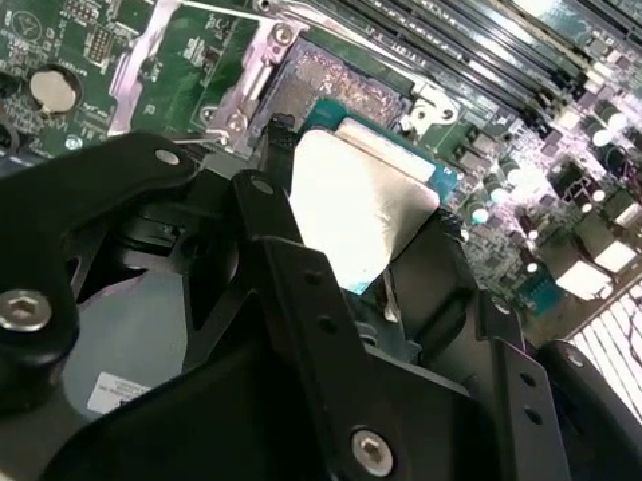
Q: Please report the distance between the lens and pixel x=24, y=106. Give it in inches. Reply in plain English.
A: Pixel x=24, y=106 is at a depth of 9.6 in.
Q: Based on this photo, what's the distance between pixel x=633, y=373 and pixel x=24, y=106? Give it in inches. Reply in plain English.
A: In the real scene, pixel x=633, y=373 and pixel x=24, y=106 are separated by 11.9 in, point to point.
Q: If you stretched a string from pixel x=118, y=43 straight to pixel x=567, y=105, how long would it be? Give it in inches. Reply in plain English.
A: Pixel x=118, y=43 and pixel x=567, y=105 are 7.7 in apart.
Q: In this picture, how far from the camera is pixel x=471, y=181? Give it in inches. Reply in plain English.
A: Pixel x=471, y=181 is at a depth of 10.4 in.
